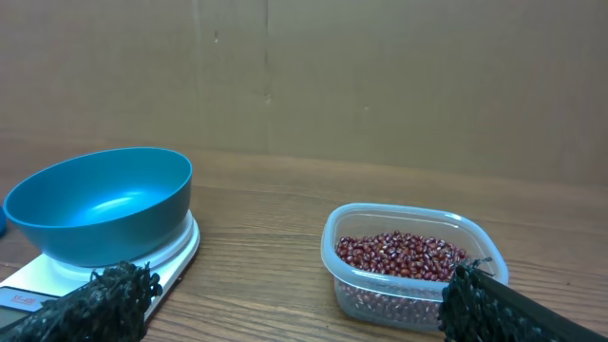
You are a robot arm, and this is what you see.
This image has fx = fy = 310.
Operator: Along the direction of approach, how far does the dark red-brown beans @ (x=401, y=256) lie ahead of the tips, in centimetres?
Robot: ~16.5 cm.
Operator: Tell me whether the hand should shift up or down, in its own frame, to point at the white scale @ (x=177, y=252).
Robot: Down.
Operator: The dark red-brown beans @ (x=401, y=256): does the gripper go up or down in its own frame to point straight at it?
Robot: Down.
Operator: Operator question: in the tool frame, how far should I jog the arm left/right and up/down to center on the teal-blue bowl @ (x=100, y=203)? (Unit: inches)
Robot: 9.7 in to the left, 4.8 in down.
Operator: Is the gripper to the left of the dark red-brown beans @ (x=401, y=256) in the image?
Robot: Yep.
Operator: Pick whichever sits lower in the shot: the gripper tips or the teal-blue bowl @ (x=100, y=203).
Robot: The gripper tips.
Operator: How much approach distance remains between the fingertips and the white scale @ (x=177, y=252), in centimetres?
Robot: ~18.9 cm.
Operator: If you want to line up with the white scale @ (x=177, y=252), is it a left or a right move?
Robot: Left.
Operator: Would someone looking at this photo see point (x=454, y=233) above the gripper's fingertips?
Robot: Yep.
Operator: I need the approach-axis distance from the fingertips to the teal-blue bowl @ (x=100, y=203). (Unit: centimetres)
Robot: ~24.9 cm.
